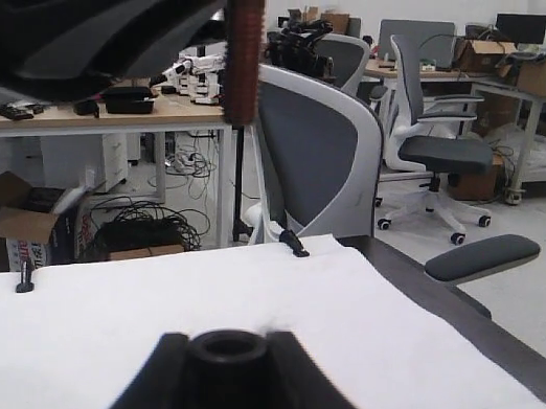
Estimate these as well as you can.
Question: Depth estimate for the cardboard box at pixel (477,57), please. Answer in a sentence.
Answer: Seen from the camera, the cardboard box at pixel (477,57) lies at a depth of 3.413 metres.

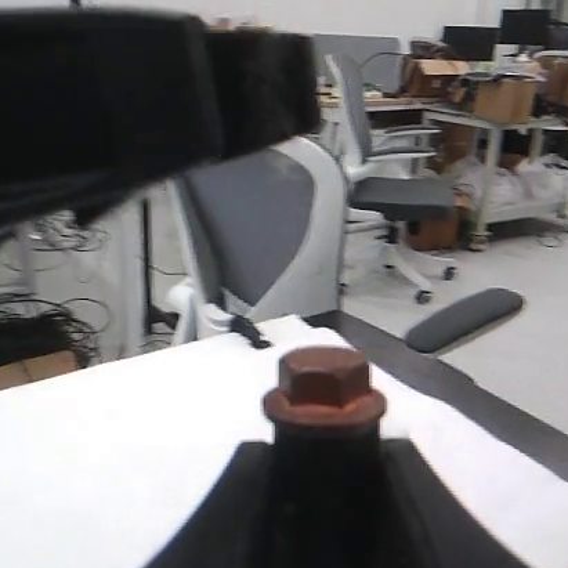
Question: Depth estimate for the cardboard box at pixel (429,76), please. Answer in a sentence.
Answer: Seen from the camera, the cardboard box at pixel (429,76) lies at a depth of 3.703 metres.

